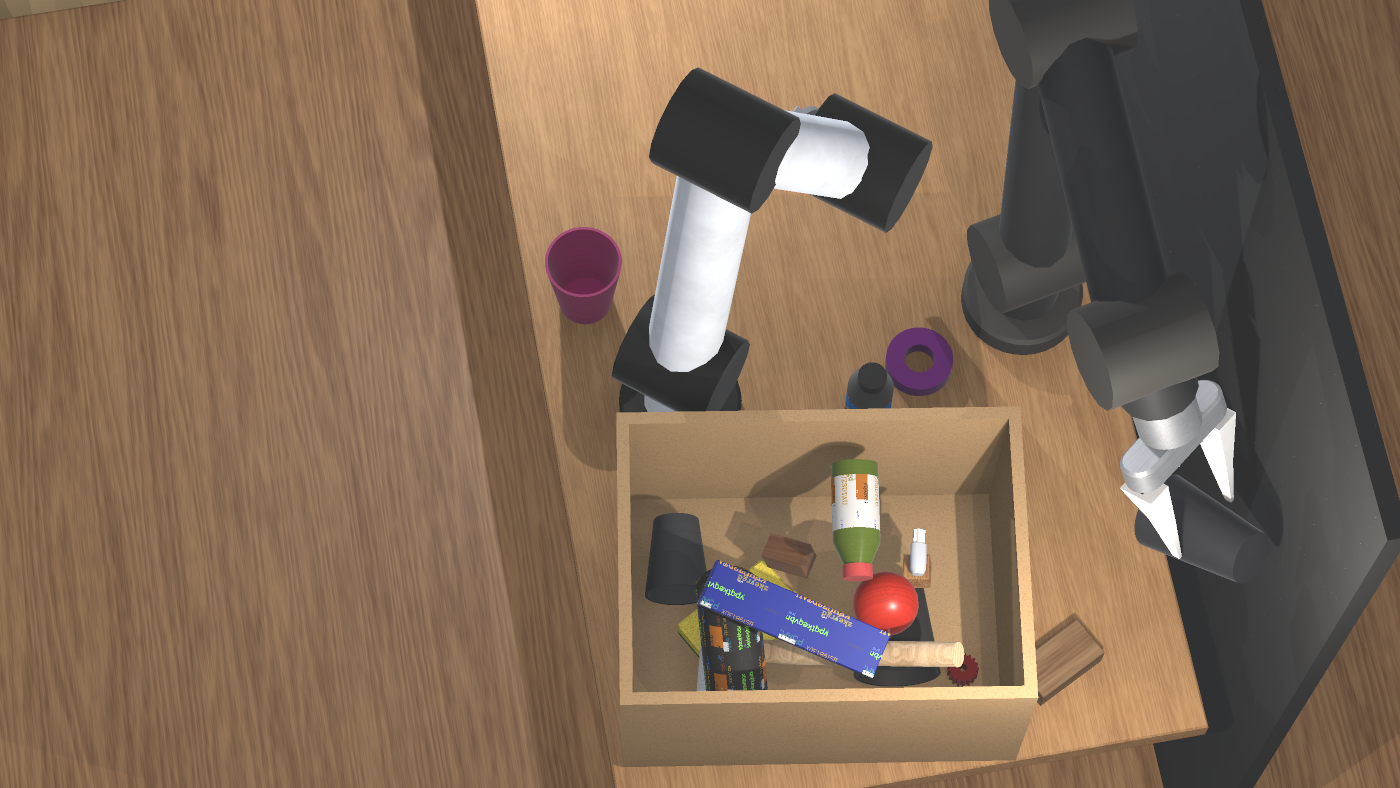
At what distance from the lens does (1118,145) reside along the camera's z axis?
3.031 metres

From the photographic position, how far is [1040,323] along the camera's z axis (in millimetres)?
3545

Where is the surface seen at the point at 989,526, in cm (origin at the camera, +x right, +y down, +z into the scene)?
(30.2, 13.8, 349.3)

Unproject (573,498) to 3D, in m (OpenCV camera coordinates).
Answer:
(-0.132, 0.109, 3.503)

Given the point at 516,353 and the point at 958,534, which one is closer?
the point at 958,534

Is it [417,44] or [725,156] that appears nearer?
[725,156]

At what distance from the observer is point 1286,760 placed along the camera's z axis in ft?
13.348

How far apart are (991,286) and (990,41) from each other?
1.210 ft

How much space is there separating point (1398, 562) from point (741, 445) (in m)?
1.166

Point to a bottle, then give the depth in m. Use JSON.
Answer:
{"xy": [869, 388], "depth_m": 3.441}

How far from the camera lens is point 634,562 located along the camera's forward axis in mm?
3474

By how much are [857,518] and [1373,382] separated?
118.6 centimetres

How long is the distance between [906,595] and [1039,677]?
187mm

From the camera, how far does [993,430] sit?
3.336 meters

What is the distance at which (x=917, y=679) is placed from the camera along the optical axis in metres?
3.418

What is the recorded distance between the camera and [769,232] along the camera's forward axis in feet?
11.875

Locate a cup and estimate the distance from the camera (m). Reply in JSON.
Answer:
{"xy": [583, 273], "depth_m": 3.586}

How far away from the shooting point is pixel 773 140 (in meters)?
3.043
